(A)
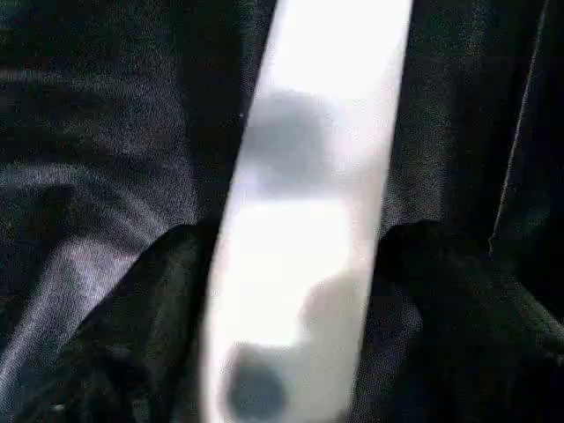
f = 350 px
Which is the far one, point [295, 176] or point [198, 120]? Point [198, 120].
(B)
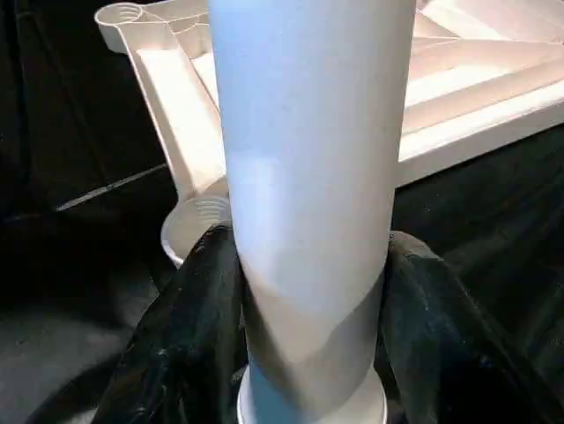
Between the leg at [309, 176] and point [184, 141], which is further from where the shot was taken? Point [184, 141].
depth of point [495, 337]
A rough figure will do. 6 centimetres.
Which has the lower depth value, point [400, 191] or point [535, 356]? Point [535, 356].
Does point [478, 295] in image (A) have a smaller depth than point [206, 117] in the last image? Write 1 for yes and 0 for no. 1
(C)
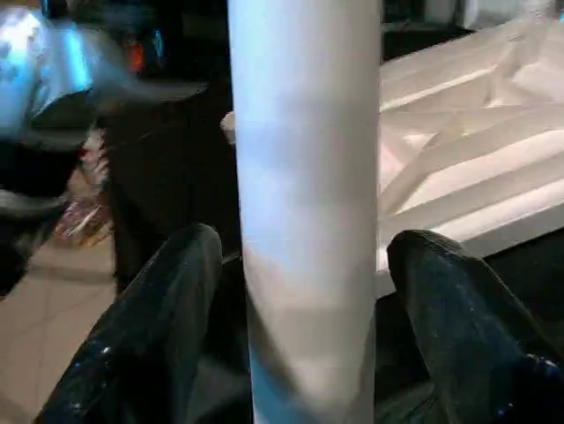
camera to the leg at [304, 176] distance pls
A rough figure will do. 8 centimetres.
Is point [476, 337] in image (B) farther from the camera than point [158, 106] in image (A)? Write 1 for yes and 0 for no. 0
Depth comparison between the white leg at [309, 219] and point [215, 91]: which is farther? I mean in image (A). Point [215, 91].
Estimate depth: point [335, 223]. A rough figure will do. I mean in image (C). 8 centimetres.
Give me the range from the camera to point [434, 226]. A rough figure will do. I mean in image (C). 32 centimetres.
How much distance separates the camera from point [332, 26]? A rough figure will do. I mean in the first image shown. 9 centimetres.
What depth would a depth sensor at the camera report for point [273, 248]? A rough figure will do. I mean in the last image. 9 centimetres.
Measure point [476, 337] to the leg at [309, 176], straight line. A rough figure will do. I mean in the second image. 4 centimetres.
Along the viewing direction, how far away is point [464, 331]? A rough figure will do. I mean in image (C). 7 centimetres.
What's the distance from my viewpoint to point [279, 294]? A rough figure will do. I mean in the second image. 9 centimetres.
